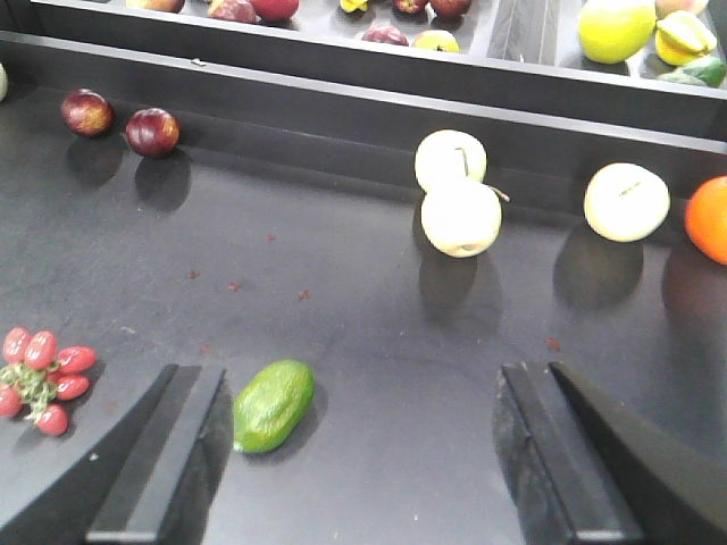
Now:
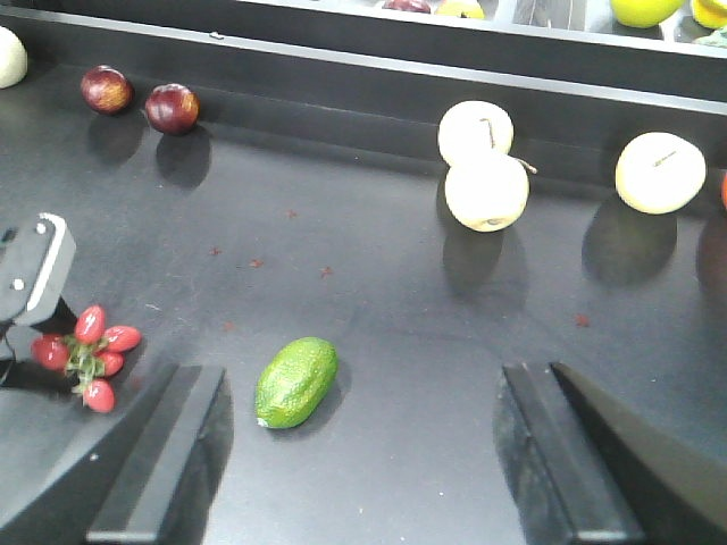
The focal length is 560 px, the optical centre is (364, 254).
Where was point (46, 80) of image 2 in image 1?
[25, 102]
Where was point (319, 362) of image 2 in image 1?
[296, 385]
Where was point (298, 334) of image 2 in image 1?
[275, 357]
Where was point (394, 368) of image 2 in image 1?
[370, 391]
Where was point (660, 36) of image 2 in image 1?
[626, 72]
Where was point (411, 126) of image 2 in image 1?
[389, 153]
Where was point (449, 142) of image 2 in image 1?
[425, 169]
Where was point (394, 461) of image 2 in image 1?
[370, 485]
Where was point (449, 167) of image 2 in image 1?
[425, 194]
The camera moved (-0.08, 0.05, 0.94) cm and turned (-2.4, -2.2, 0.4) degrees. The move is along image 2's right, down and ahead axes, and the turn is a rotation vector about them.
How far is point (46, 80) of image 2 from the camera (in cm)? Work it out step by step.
Match in image 1: (25, 102)
Lens distortion: small
Corrected for the turn = (25, 102) rotated by (2.4, 2.2, -0.4) degrees = (49, 82)
Parallax in x = 49 - 46 = 3 px, too small to triangulate
Depth by eye: about 82.4 cm
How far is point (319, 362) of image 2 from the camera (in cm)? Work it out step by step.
Match in image 1: (296, 385)
Lens distortion: small
Corrected for the turn = (296, 385) rotated by (2.4, 2.2, -0.4) degrees = (319, 360)
Parallax in y = 360 - 362 = -2 px, too small to triangulate
Depth by eye: about 45.5 cm
